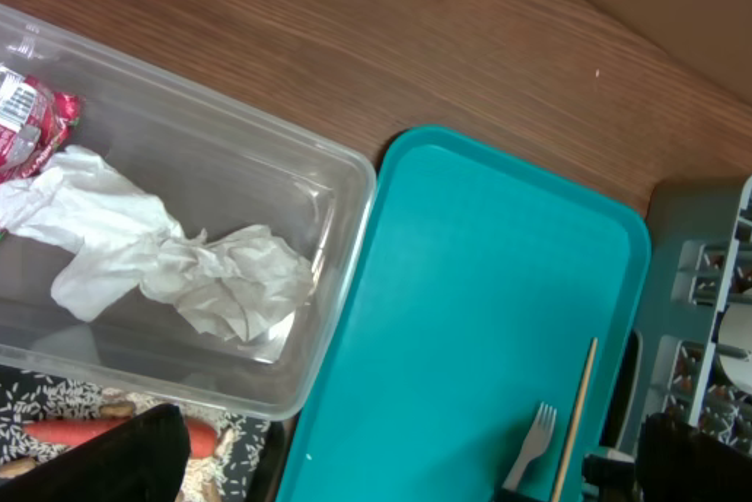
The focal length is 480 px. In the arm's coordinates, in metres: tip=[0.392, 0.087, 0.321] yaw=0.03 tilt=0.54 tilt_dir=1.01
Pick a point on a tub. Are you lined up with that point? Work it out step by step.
Tub: at (239, 161)
Where the gripper would land: (294, 300)
Offset right in the image ≈ -0.043 m
Offset up in the image ≈ 0.112 m
Image right, in the arm's axes = (cos(yaw), sin(yaw)) = (cos(0.03), sin(0.03)) = (1.000, 0.030)
Image up, in the arm's axes = (-sin(yaw), cos(yaw)) = (-0.030, 1.000)
Move = offset right × image right + offset up × image up = -0.043 × (1.000, 0.030) + 0.112 × (-0.030, 1.000) = (-0.046, 0.111) m
Target = tip + move = (0.392, 0.087) + (-0.046, 0.111) = (0.346, 0.198) m
Distance to move = √((-0.046)² + 0.111²) = 0.120 m
Lined up (within 0.02 m)? 0.120 ≥ 0.02, so no
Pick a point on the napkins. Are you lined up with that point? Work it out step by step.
Napkins: at (181, 269)
Where the gripper would land: (294, 300)
Offset right in the image ≈ -0.079 m
Offset up in the image ≈ 0.025 m
Image right, in the arm's axes = (cos(yaw), sin(yaw)) = (cos(0.03), sin(0.03)) = (1.000, 0.030)
Image up, in the arm's axes = (-sin(yaw), cos(yaw)) = (-0.030, 1.000)
Move = offset right × image right + offset up × image up = -0.079 × (1.000, 0.030) + 0.025 × (-0.030, 1.000) = (-0.080, 0.023) m
Target = tip + move = (0.392, 0.087) + (-0.080, 0.023) = (0.312, 0.110) m
Distance to move = √((-0.080)² + 0.023²) = 0.083 m
Lined up (within 0.02 m)? 0.083 ≥ 0.02, so no
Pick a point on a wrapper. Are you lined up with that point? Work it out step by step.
Wrapper: at (5, 137)
Where the gripper would land: (294, 300)
Offset right in the image ≈ -0.180 m
Offset up in the image ≈ 0.107 m
Image right, in the arm's axes = (cos(yaw), sin(yaw)) = (cos(0.03), sin(0.03)) = (1.000, 0.030)
Image up, in the arm's axes = (-sin(yaw), cos(yaw)) = (-0.030, 1.000)
Move = offset right × image right + offset up × image up = -0.180 × (1.000, 0.030) + 0.107 × (-0.030, 1.000) = (-0.183, 0.102) m
Target = tip + move = (0.392, 0.087) + (-0.183, 0.102) = (0.209, 0.189) m
Distance to move = √((-0.183)² + 0.102²) = 0.210 m
Lined up (within 0.02 m)? 0.210 ≥ 0.02, so no
